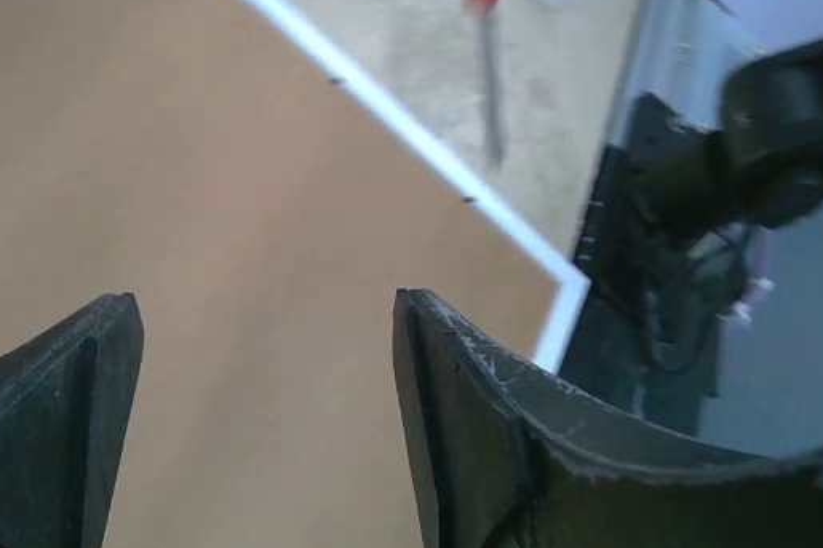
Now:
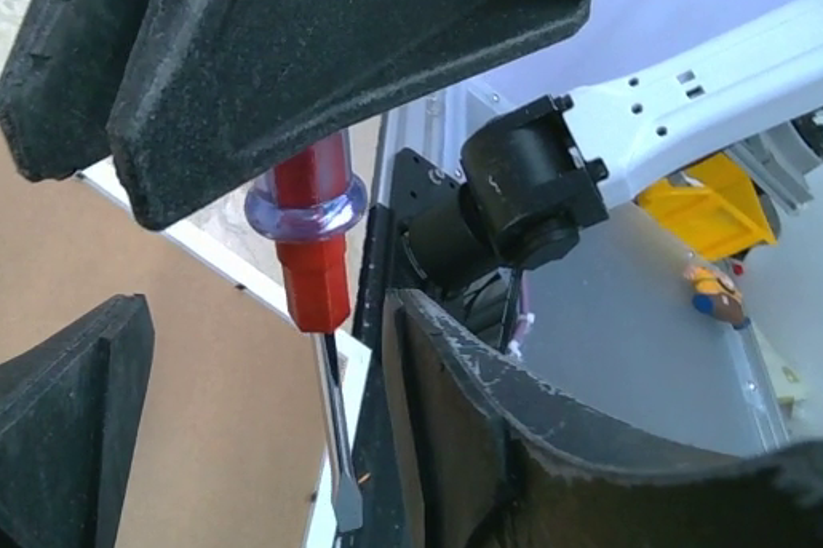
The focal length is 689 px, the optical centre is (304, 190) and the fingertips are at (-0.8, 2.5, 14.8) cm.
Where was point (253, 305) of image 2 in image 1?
[476, 221]
